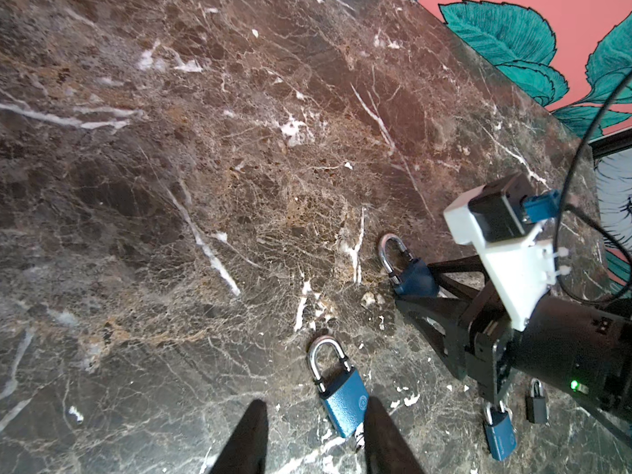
The blue padlock at (413, 282) is placed, relative to the black padlock at (537, 400), to the left in this shot.
Vertical direction in the photo, the black padlock at (537, 400) to the blue padlock at (413, 282): up.
